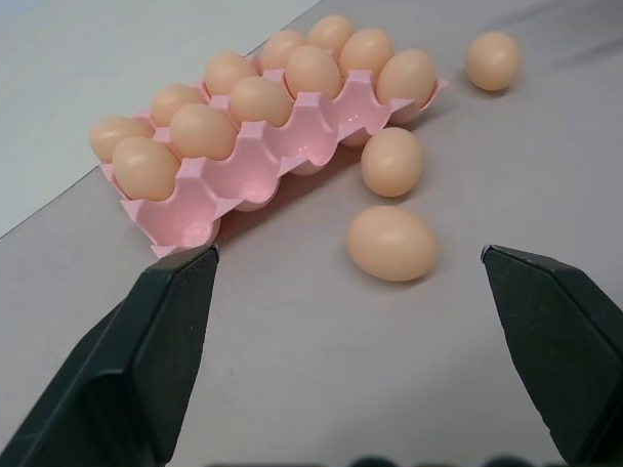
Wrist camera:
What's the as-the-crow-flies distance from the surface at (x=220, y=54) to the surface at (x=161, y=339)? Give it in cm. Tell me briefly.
About 28.0 centimetres, straight-line.
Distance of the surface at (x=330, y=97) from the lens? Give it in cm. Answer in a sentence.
I'd estimate 28.2 centimetres.
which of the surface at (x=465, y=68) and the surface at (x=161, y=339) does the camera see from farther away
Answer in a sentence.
I'd go with the surface at (x=465, y=68).
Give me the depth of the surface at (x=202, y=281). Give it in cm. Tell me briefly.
Around 9.2 centimetres.
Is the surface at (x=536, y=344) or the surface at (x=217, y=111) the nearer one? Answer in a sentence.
The surface at (x=536, y=344) is in front.
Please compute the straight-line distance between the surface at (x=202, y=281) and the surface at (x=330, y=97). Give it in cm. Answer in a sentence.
My estimate is 22.1 centimetres.
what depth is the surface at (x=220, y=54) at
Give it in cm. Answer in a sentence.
I'd say 30.0 centimetres.
